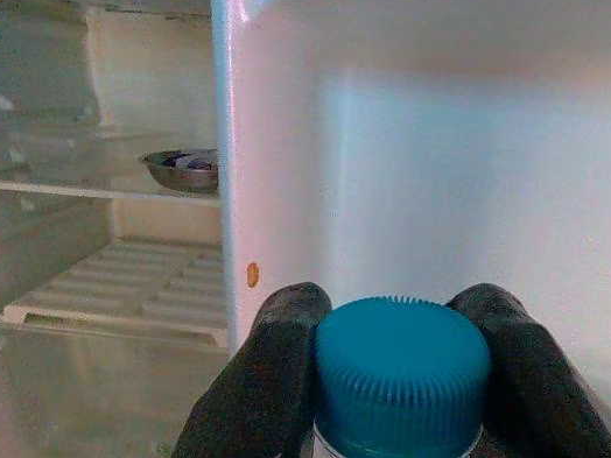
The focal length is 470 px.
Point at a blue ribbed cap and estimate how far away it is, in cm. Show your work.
Location: (405, 363)
Edge pixels: (316, 384), (486, 387)
Span in the image = √((486 - 316)² + (387 - 384)²) = 170 px
Actual span ≈ 2.6 cm
Distance from the camera = focal length · actual span / span in the image = 470 · 2.6 / 170 = 7.2 cm
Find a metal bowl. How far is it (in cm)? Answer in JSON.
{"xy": [174, 178], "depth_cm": 46.9}
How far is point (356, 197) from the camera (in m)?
0.252
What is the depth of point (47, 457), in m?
0.659
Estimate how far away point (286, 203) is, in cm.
25.0
